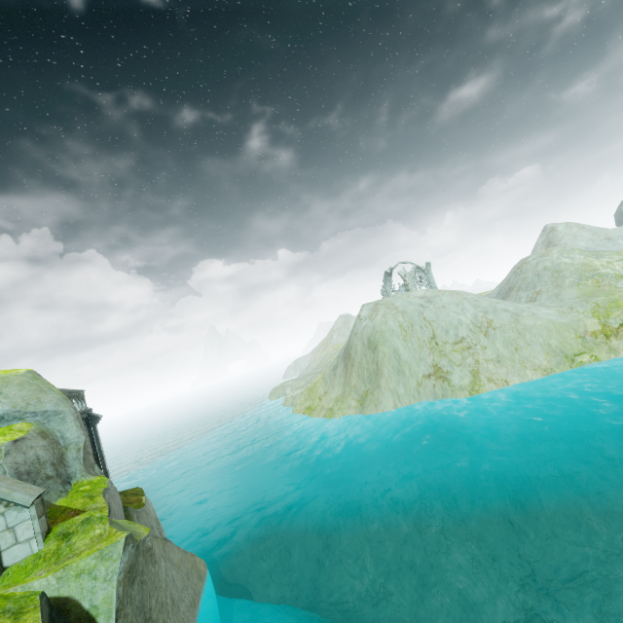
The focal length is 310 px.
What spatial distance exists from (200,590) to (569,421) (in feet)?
63.6

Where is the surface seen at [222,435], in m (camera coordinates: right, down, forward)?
(-14.24, 19.85, 49.81)

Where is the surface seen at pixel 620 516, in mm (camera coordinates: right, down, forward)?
(13418, 8896, 13523)

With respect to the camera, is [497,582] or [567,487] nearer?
[497,582]

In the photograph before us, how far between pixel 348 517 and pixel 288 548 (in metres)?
4.83

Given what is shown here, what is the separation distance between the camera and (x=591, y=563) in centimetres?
1308

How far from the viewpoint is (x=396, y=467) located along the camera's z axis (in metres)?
19.9

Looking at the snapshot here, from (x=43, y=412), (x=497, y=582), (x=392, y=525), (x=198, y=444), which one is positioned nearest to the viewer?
(x=43, y=412)

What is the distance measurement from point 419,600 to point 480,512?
509 cm

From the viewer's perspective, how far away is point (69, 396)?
58.4 ft

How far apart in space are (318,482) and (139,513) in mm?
12351

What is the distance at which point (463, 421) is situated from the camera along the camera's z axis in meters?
21.0

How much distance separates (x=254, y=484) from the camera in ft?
83.4

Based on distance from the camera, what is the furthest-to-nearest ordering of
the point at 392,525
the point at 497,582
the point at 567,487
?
the point at 392,525 → the point at 567,487 → the point at 497,582

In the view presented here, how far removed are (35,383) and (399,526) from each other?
18.9 metres

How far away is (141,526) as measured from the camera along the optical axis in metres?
8.94

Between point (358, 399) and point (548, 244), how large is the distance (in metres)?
64.5

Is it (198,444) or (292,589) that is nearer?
(292,589)

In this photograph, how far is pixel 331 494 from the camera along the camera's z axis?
20.4 m

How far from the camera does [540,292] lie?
89.2ft

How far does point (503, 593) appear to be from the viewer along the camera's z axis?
530 inches

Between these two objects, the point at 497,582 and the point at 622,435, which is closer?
the point at 497,582

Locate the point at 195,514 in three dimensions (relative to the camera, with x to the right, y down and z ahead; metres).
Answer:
(-8.72, 15.22, 23.36)
